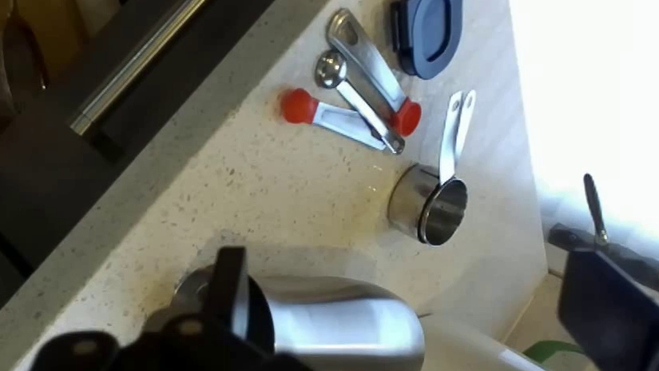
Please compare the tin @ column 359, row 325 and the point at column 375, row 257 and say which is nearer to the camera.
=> tin @ column 359, row 325
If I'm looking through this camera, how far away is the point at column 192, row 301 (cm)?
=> 30.5
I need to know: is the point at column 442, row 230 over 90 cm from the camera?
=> no
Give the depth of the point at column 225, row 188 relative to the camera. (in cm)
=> 30.5
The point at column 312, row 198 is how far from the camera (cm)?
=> 36.5
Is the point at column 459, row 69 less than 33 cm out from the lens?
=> no
